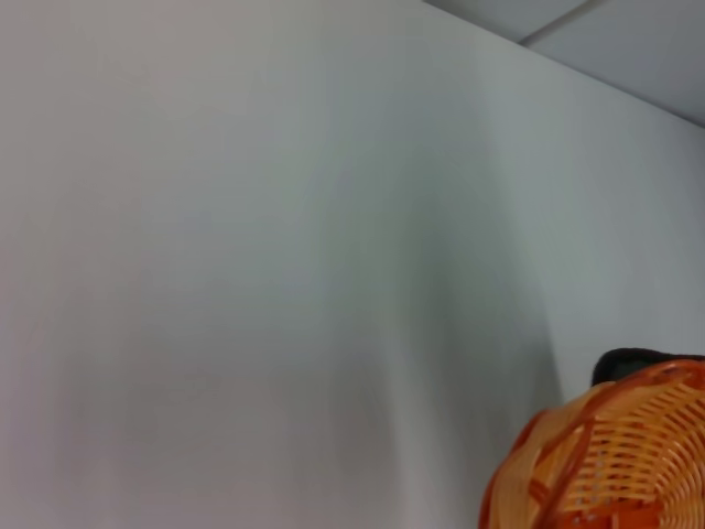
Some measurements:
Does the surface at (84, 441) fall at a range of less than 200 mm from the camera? no
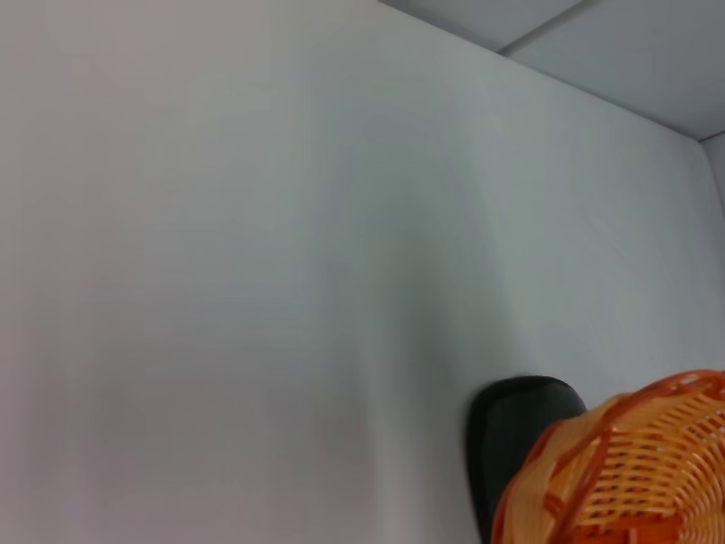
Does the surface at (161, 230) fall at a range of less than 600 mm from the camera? yes
